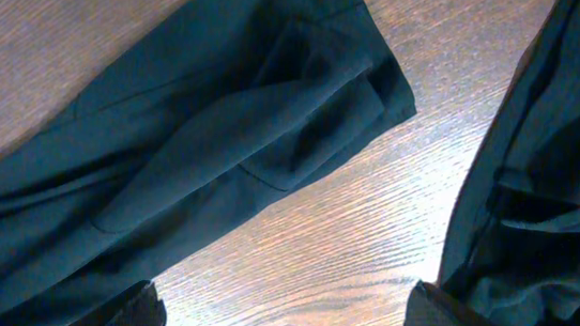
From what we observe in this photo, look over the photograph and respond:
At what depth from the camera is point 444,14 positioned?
0.203 m

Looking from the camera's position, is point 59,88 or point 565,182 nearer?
point 565,182

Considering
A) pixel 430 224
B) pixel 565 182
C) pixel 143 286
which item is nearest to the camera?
pixel 143 286

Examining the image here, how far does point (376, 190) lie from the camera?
0.231 metres

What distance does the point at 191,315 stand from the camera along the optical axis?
0.875ft

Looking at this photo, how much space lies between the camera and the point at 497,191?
0.719ft

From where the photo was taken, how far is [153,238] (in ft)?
0.825

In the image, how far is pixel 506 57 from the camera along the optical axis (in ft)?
0.673

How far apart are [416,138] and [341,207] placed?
6.6 cm

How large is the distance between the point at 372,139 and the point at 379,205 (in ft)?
0.149

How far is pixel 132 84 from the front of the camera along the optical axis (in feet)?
0.747

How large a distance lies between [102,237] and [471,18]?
28.1 centimetres

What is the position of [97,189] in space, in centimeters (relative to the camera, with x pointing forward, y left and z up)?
(24.4, 13.7, -1.9)

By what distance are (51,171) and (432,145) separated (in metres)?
0.264

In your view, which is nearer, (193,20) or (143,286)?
(143,286)

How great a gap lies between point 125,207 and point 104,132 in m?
0.054

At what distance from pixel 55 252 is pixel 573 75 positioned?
1.174ft

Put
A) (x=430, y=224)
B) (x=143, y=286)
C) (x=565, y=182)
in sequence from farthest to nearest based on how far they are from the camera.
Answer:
(x=430, y=224) > (x=565, y=182) > (x=143, y=286)

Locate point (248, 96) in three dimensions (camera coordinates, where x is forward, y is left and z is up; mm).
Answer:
(208, 25, 39)

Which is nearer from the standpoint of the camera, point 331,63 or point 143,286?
point 143,286

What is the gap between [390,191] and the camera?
23.0 centimetres

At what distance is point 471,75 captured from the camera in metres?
0.209

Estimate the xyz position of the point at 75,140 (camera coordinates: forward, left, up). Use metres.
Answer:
(0.239, 0.150, 0.016)
